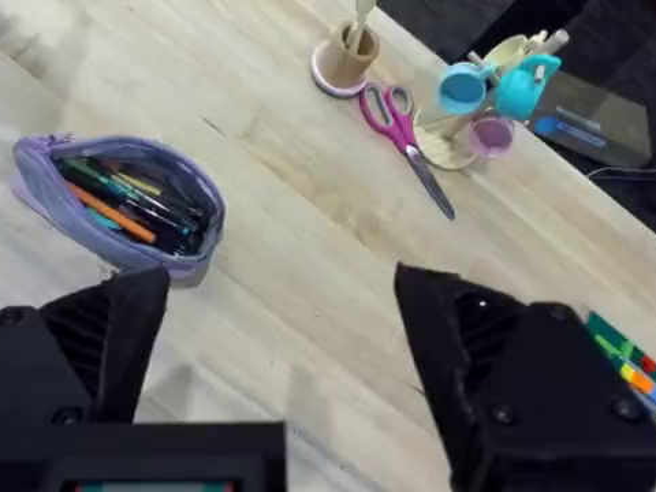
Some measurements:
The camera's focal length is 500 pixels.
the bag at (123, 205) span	21.0 cm.
